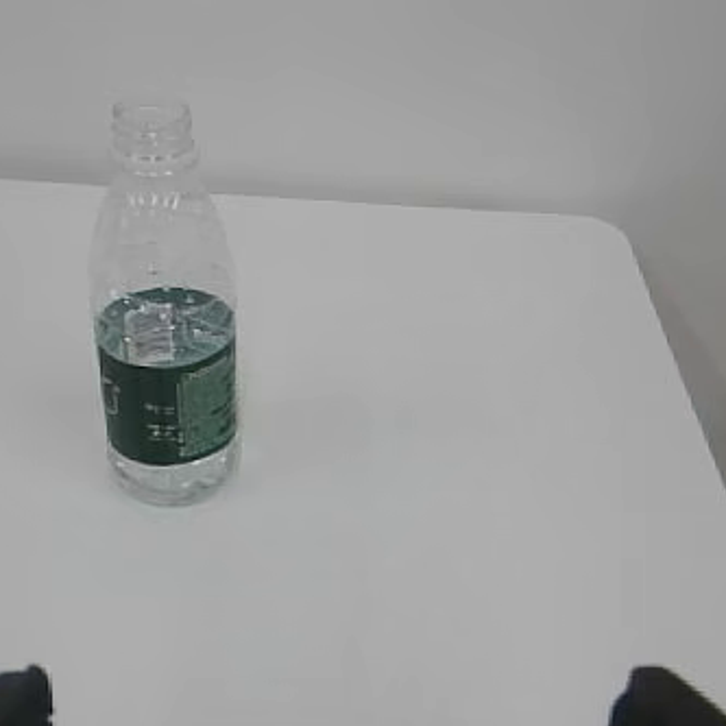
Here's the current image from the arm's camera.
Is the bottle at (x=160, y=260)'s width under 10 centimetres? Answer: yes
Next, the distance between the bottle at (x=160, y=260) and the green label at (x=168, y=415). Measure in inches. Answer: approximately 2.7 inches
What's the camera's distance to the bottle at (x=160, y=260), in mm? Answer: approximately 434 millimetres
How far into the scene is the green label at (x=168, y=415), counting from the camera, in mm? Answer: approximately 463 millimetres
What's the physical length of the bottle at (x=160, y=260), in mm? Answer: approximately 177 millimetres
